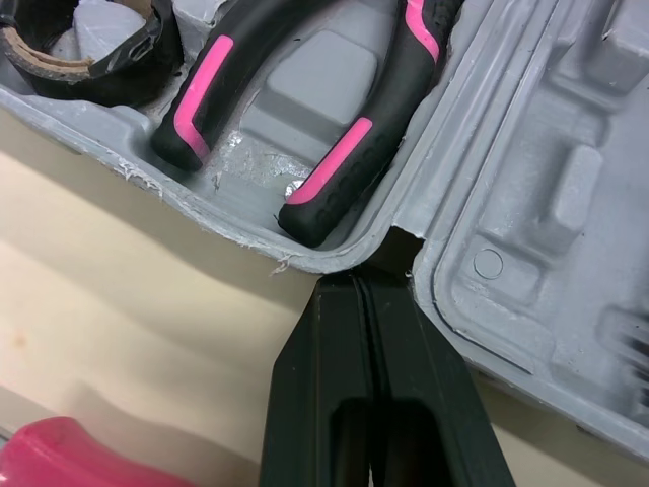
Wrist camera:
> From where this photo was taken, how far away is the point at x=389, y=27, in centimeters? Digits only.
11.2
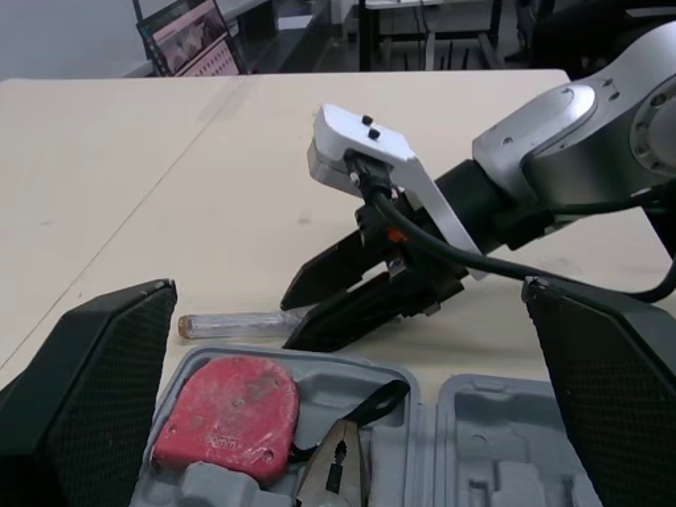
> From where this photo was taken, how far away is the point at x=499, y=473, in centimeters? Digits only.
22.7
